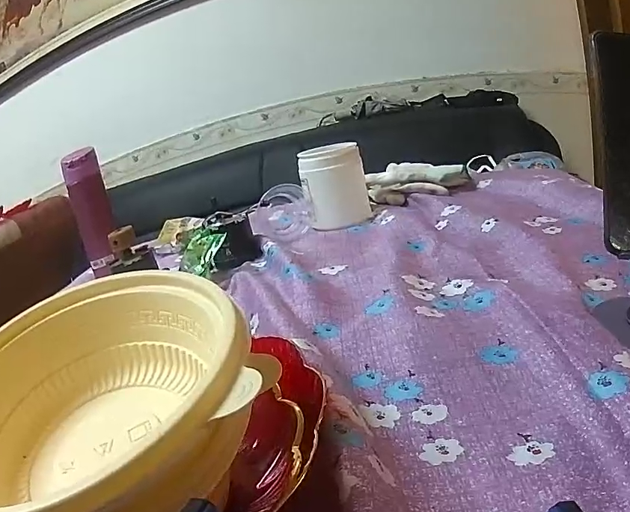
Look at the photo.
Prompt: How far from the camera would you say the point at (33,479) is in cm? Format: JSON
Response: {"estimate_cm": 16}

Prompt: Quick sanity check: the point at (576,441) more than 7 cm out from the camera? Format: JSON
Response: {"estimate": true}

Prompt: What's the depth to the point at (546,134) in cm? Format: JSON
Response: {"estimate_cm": 155}

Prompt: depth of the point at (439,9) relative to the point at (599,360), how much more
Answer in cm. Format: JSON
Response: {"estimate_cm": 143}

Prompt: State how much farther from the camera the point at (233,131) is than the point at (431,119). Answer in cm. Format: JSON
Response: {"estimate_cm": 26}

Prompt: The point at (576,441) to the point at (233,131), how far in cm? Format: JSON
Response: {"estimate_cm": 185}

